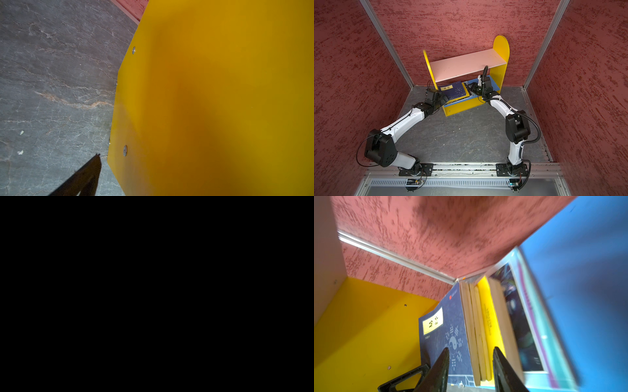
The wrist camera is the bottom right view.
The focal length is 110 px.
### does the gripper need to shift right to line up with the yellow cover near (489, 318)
yes

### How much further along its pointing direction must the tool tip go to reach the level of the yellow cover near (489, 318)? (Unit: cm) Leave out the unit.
6.8

